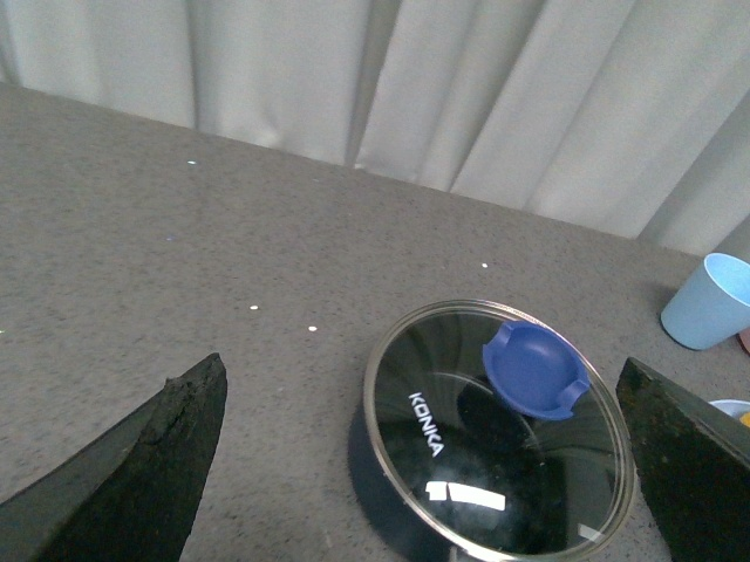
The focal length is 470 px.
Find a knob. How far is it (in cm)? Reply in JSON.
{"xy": [533, 369], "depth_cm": 25.9}
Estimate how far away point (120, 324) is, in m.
0.359
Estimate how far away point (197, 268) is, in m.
0.415
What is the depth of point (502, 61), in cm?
48.2
